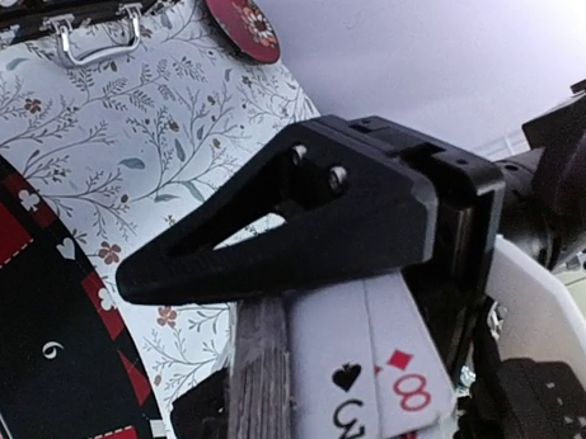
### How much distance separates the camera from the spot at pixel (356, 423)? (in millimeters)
approx. 72 millimeters

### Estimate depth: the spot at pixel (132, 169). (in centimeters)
approx. 32.7 centimeters

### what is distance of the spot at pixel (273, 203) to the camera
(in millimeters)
approx. 140 millimeters

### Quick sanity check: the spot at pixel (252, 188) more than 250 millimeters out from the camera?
no

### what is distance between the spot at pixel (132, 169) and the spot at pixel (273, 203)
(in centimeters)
approx. 22.5 centimeters

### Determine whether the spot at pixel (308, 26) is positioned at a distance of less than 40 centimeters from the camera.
no

